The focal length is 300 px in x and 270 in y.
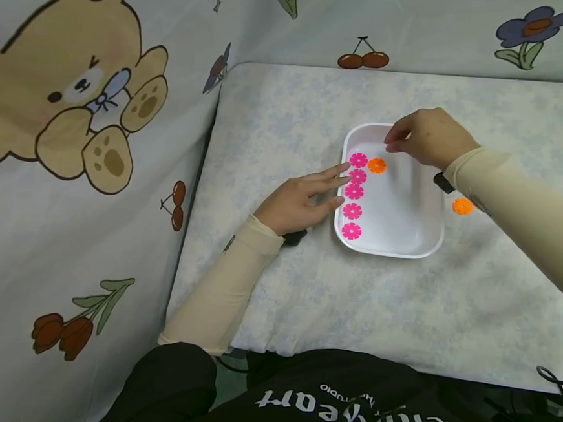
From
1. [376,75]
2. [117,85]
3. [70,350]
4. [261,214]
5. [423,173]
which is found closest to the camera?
[117,85]

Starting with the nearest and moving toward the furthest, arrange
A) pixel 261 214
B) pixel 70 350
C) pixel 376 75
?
pixel 70 350
pixel 261 214
pixel 376 75

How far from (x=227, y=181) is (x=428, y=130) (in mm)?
352

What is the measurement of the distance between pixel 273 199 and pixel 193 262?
20.1cm

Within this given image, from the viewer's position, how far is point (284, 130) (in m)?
0.586

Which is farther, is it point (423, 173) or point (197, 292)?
point (423, 173)

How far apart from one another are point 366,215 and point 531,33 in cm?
42.0

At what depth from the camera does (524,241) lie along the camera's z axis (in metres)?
0.315

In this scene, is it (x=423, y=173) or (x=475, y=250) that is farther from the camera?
(x=423, y=173)

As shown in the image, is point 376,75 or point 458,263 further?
point 376,75

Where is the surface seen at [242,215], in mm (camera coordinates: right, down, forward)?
(-68, 7, 545)

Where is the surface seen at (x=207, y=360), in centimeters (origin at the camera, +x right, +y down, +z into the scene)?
(-10.1, 22.5, 42.4)

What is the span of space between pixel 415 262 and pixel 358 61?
0.444 metres

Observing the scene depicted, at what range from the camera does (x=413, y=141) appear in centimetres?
41.3

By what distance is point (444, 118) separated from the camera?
385mm

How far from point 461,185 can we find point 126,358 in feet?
1.639

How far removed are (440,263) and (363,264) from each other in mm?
122

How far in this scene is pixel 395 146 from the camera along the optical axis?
47.2cm

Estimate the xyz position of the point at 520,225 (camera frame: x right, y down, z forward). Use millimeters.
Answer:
(255, 17, 313)

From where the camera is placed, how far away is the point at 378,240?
497 mm

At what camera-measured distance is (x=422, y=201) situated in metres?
0.516

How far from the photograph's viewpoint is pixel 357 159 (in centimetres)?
55.3

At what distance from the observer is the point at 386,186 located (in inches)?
20.90
